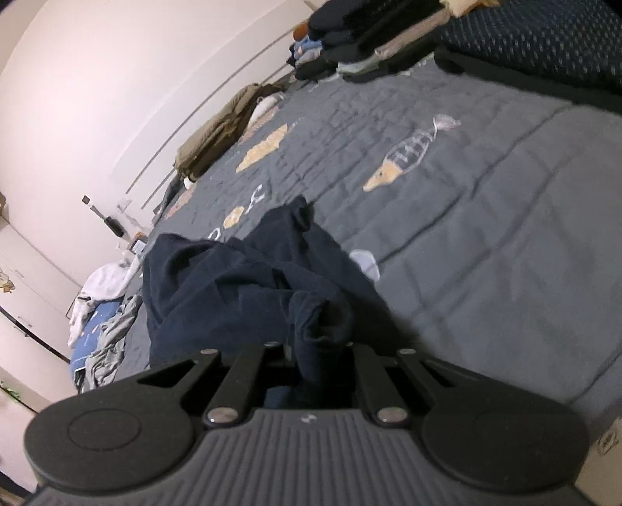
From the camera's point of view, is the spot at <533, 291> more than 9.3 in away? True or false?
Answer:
false
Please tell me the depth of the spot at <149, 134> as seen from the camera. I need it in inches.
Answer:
Close to 61.4 in.
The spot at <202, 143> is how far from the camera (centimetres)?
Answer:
I'd estimate 136.3 cm.
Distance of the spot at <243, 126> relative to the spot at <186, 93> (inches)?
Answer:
It comes to 21.2 in.
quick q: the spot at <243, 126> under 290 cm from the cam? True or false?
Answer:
true
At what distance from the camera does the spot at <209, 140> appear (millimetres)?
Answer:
Estimated at 1365 mm.
